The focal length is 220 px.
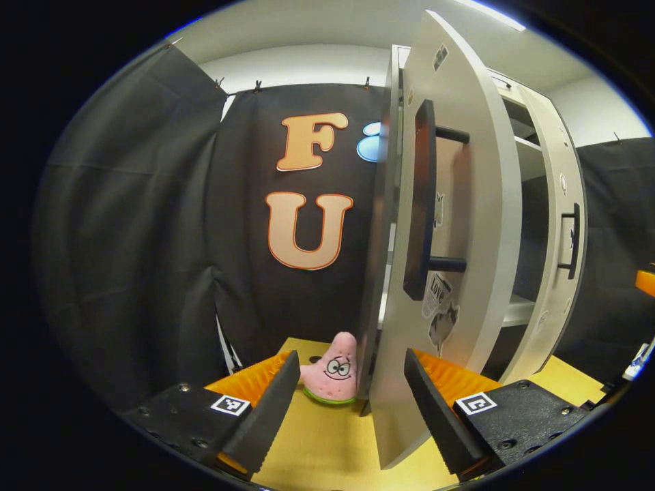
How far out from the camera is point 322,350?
0.70 meters

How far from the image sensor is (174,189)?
1.924ft

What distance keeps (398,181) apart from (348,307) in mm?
570

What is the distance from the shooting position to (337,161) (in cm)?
72.4

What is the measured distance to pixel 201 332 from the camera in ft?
2.17

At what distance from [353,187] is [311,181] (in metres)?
0.15

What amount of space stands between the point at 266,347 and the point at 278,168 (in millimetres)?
822

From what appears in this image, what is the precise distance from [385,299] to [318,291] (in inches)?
17.95

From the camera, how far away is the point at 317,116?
0.75m

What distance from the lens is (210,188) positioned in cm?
76.2

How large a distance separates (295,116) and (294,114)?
17 millimetres

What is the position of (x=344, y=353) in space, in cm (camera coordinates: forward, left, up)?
(41.0, -3.0, -26.0)

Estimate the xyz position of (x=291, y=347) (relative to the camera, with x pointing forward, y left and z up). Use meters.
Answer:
(0.729, 0.145, -0.430)

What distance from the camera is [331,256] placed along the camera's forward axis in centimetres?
73.8

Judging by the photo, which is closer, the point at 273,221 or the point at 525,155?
the point at 525,155

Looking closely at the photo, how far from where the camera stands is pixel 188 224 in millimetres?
662

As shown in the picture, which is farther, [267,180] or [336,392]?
[267,180]

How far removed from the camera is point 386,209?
316 millimetres

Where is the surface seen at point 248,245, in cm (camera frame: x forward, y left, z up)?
(78.5, 30.1, 0.2)

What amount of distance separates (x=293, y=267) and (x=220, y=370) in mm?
619

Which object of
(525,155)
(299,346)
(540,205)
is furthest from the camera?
(299,346)

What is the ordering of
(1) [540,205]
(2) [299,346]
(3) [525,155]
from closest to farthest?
(3) [525,155]
(1) [540,205]
(2) [299,346]
